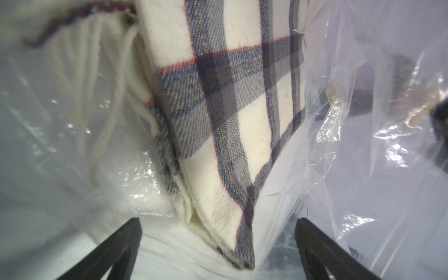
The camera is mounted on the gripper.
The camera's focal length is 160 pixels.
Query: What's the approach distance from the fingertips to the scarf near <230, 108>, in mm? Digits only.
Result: 88
